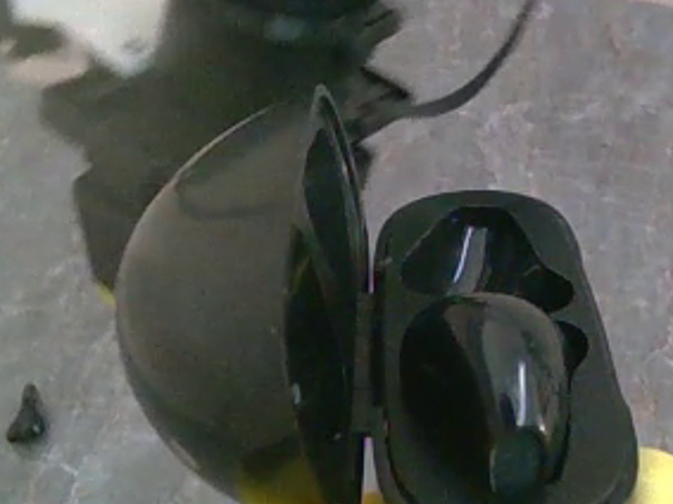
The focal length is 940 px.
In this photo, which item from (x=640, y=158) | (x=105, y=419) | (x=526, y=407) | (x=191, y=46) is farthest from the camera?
(x=640, y=158)

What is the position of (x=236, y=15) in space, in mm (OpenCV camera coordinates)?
(-25, -61, 244)

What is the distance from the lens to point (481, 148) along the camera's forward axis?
1.852 feet

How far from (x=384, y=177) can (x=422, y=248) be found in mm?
465

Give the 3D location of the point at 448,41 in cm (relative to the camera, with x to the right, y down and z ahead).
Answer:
(7.9, -14.7, 64.2)

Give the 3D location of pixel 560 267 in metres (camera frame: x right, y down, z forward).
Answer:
(0.022, 0.002, 0.092)

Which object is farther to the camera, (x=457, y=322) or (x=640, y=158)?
(x=640, y=158)

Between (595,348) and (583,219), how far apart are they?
449mm

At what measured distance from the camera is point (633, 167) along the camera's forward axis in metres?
0.540

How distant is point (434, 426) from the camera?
2.87 inches

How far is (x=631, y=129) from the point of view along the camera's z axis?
1.849 ft

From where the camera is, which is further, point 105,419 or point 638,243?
point 638,243

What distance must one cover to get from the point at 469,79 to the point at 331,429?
0.570 metres

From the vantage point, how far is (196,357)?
6.5 cm

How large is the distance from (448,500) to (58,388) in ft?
1.429

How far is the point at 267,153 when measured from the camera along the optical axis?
0.245 feet

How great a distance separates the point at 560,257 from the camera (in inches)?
3.66

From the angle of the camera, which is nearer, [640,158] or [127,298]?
[127,298]

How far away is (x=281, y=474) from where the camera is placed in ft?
0.208

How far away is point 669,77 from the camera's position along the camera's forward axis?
1.947ft

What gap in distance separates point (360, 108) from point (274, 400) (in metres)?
0.238

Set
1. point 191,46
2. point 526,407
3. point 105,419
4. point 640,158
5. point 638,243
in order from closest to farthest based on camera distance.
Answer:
1. point 526,407
2. point 191,46
3. point 105,419
4. point 638,243
5. point 640,158

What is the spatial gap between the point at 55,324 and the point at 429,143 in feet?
0.759
